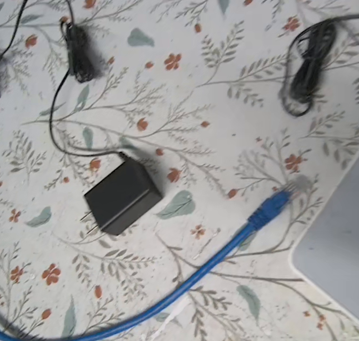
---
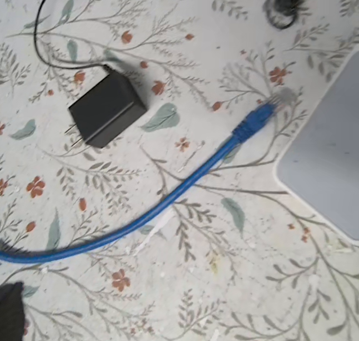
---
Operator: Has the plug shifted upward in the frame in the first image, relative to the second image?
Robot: No
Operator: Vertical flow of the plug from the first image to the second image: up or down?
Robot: Up
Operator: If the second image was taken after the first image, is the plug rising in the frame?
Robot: Yes
